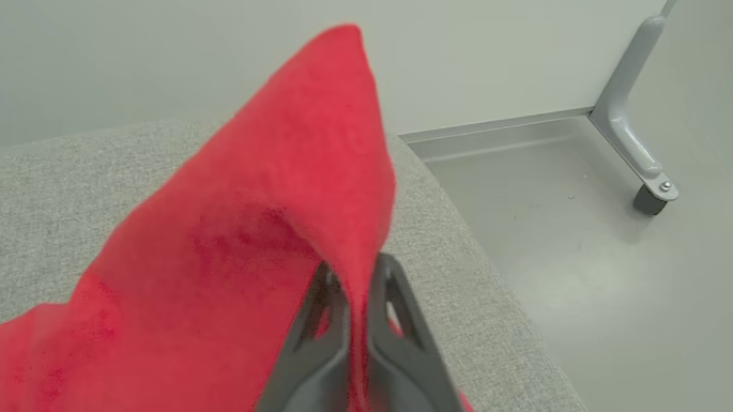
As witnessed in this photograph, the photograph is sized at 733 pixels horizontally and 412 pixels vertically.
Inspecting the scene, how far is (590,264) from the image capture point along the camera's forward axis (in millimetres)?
723

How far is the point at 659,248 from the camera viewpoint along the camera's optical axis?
0.755 meters

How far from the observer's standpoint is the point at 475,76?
0.806 meters

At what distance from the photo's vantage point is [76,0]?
513 millimetres

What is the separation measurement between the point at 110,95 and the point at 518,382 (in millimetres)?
557

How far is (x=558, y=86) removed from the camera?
0.877 m

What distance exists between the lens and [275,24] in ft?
2.042

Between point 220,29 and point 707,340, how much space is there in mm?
687

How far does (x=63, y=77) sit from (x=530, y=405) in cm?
57.1

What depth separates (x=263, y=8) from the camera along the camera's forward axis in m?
0.603

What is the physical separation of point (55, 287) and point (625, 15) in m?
0.860

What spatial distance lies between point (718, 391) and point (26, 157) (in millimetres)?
716

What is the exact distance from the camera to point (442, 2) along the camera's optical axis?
0.706m

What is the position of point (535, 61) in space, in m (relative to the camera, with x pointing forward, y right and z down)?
(0.827, 0.257, -0.219)

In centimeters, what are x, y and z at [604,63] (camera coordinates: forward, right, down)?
(87.0, 37.9, -22.6)

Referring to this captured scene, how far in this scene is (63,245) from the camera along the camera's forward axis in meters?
0.261

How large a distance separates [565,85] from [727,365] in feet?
1.548

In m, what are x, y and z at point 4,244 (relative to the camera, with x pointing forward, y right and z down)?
(0.255, -0.183, 0.019)
